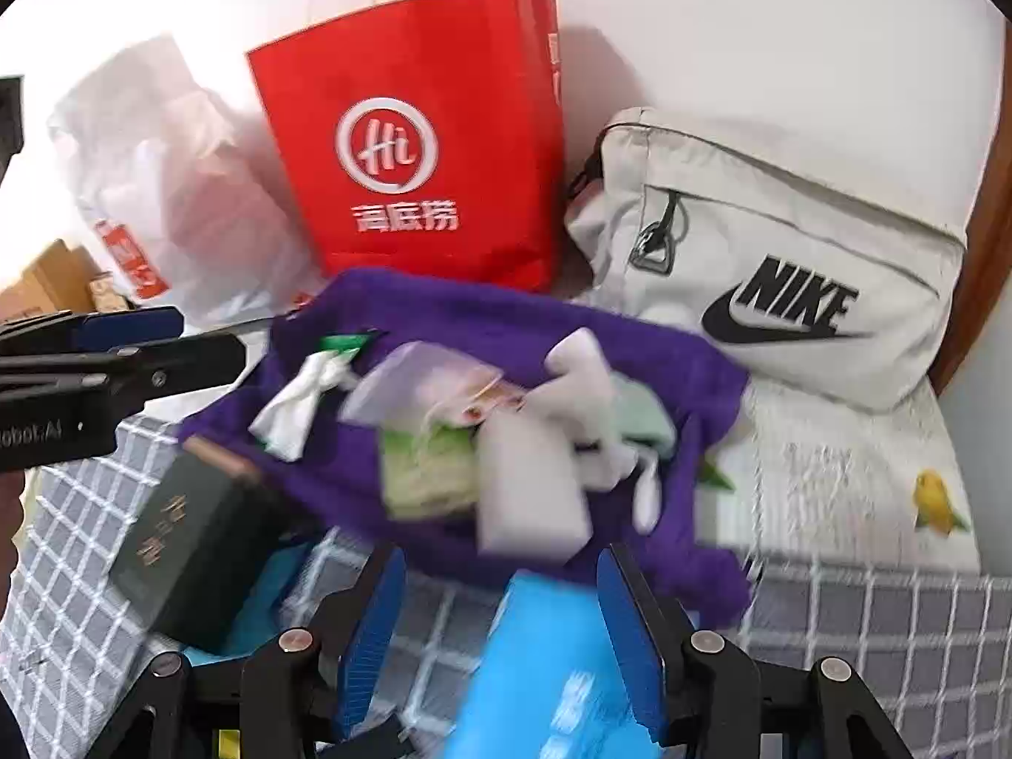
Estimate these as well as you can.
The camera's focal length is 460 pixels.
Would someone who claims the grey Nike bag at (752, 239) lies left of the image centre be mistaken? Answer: yes
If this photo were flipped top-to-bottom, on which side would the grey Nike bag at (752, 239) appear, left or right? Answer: right
